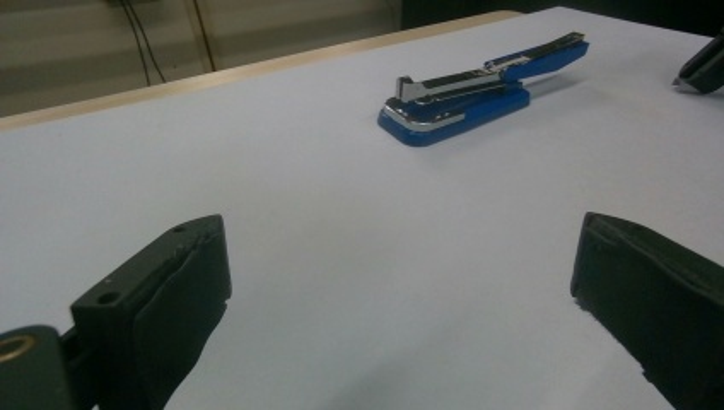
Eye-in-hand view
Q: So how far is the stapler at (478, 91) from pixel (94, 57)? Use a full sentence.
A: Pixel (94, 57) lies at a distance from the stapler at (478, 91) of about 130.6 centimeters.
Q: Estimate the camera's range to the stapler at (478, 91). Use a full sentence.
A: The depth at the stapler at (478, 91) is 29.8 centimeters.
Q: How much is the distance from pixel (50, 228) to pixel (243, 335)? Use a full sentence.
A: Pixel (243, 335) lies at a distance from pixel (50, 228) of about 14.9 centimeters.
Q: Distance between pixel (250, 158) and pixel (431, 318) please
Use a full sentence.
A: A string stretched from pixel (250, 158) to pixel (431, 318) would measure 17.4 centimeters.
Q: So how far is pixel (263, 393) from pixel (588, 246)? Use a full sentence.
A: Measured in 3D, the distance from pixel (263, 393) to pixel (588, 246) is 12.5 centimeters.
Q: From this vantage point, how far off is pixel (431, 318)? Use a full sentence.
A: The z-distance from the camera to pixel (431, 318) is 16.7 centimeters.
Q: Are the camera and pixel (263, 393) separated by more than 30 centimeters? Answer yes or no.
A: No.
